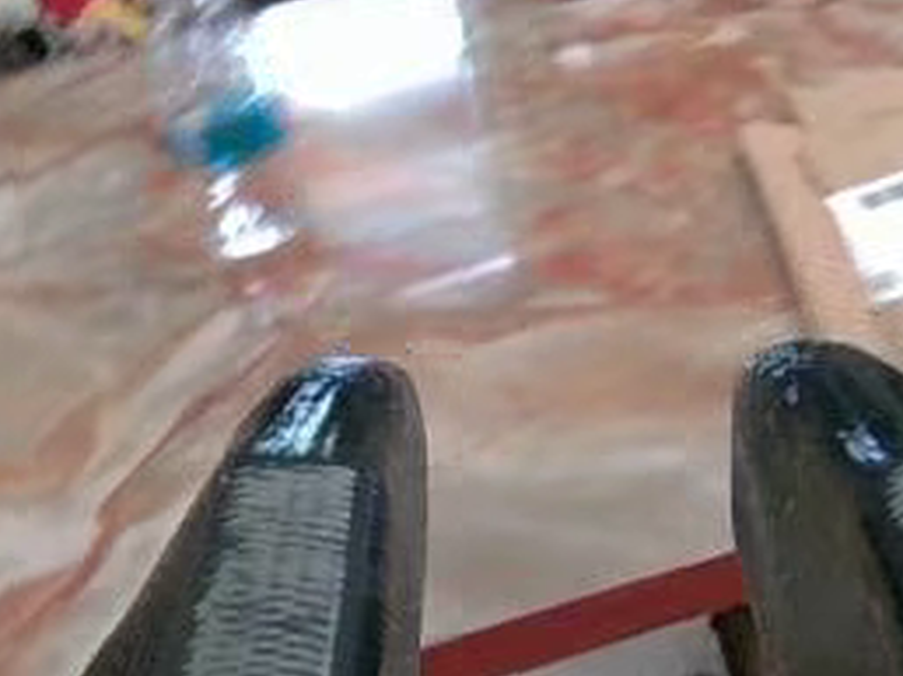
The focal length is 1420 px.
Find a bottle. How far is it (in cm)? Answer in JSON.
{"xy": [218, 113], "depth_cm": 58.2}
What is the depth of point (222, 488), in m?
0.074
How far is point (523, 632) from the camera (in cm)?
35.3
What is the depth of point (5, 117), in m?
0.984
